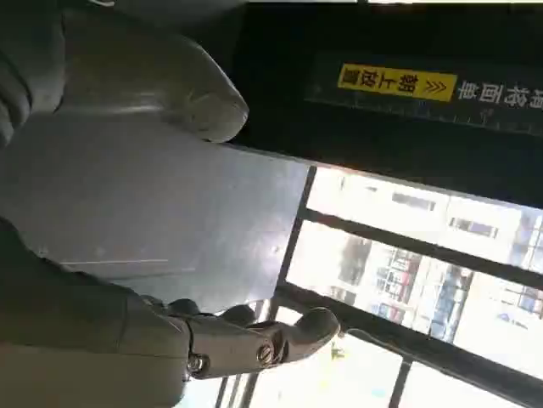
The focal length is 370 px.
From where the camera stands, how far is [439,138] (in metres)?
0.329

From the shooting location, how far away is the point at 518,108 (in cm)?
31.0

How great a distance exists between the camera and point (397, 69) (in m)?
0.351

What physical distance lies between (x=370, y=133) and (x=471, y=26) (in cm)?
12.0

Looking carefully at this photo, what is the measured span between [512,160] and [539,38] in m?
0.098

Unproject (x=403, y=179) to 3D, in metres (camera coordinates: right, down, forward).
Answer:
(0.118, -0.022, 0.339)

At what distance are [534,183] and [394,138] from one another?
11.3 centimetres

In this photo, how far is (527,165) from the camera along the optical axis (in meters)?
0.307

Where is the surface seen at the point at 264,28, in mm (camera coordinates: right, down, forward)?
(-9, -200, 420)

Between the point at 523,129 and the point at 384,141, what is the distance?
0.346 feet

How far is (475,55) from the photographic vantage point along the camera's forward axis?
32.4 centimetres

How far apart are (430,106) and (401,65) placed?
50mm

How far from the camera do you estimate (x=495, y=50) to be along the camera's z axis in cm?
31.8

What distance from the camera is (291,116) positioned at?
396mm

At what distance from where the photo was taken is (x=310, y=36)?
39.5 centimetres

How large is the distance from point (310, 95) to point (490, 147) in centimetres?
17.1

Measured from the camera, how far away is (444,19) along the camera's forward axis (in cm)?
33.8

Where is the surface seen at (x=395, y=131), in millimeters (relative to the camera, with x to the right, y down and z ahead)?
(113, -66, 344)
